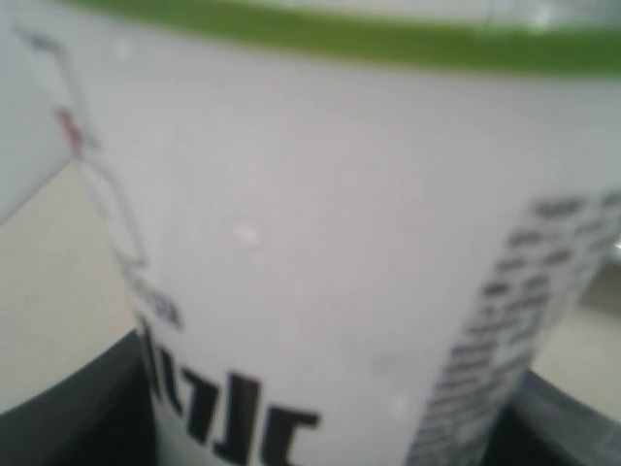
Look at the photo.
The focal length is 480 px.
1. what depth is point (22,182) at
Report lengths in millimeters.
324 mm
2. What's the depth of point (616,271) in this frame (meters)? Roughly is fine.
0.17 m
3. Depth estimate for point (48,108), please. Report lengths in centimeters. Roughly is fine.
33 cm
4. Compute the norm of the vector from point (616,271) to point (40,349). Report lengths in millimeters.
242 mm
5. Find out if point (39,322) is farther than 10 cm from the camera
Yes
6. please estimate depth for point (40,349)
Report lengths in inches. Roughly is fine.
9 in
